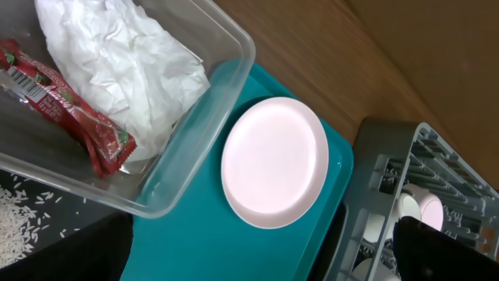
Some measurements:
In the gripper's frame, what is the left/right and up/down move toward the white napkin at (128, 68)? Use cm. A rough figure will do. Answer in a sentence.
The sideways and vertical offset from the gripper's axis to the white napkin is 13 cm left and 1 cm up.
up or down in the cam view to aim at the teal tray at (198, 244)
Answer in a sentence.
Pointing the TCP at the teal tray means moving it in the image down.
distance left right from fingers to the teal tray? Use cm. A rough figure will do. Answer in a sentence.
The side-to-side move that centers the gripper on the teal tray is 9 cm left.
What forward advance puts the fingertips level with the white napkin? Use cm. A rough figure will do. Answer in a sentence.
In the pointing direction, the distance still to close between the jaws and the white napkin is 20 cm.
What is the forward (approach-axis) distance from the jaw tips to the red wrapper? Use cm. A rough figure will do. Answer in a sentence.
To be level with the red wrapper, the gripper must still advance 15 cm.
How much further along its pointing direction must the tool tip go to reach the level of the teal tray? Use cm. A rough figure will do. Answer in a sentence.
Ignoring sideways offset, the teal tray is ahead of the fingertips along the gripper's pointing direction by 18 cm.
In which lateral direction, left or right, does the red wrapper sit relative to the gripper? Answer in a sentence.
To bring the tool in line with the red wrapper, nudge it left.
